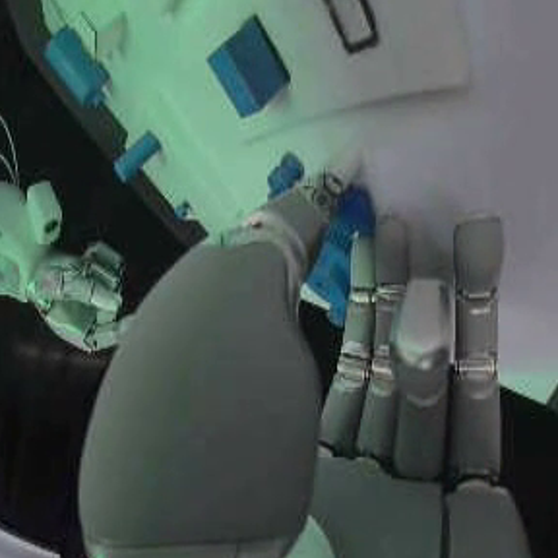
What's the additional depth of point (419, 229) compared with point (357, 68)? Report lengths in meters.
0.040 m.
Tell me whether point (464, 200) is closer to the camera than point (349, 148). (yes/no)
Yes.
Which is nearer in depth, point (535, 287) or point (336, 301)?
Point (535, 287).
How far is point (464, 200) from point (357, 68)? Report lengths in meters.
0.054 m.
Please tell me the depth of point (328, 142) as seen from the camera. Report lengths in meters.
0.109 m.
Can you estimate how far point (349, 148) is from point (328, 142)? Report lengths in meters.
0.010 m.
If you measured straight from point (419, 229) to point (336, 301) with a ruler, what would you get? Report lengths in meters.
0.071 m.
